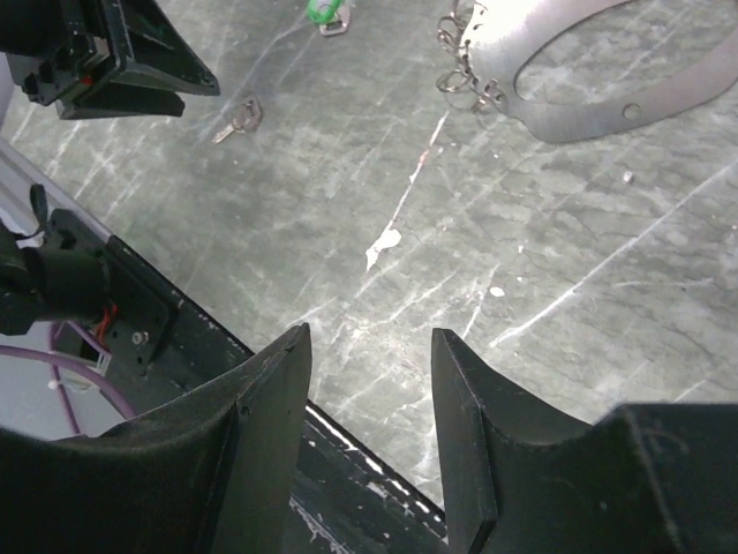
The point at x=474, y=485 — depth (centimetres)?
~7.2 centimetres
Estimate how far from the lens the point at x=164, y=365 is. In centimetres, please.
~42.9 centimetres
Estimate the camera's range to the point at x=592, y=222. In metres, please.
~0.271 metres
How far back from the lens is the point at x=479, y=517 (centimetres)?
~6.9 centimetres
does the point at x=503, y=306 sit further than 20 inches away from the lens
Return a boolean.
False
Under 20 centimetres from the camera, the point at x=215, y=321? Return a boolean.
False
